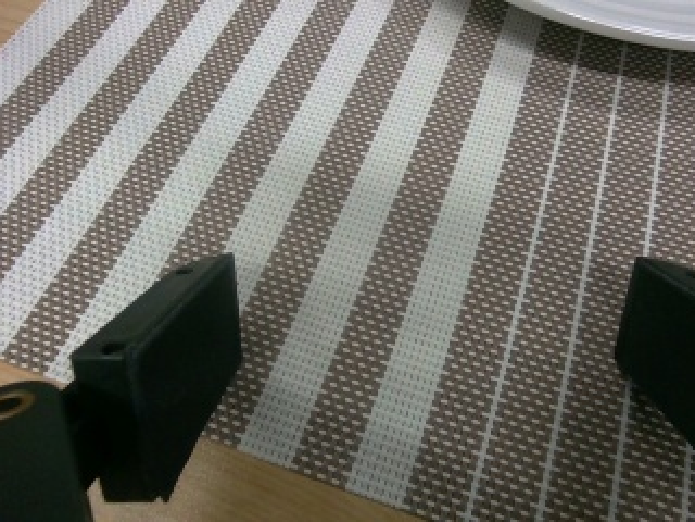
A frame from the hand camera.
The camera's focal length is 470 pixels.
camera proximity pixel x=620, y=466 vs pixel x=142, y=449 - pixel x=142, y=449
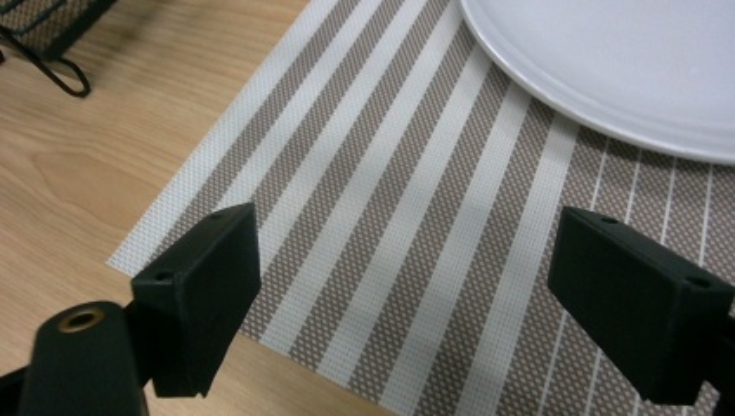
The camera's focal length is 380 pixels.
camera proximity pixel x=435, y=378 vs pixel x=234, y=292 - pixel x=234, y=292
